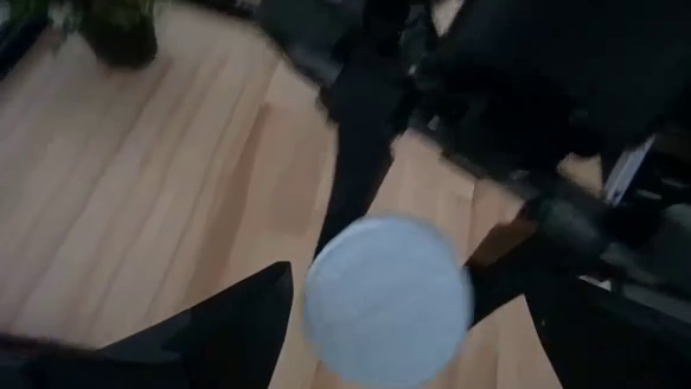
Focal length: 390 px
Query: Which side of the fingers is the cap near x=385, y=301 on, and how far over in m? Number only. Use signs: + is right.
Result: -0.01
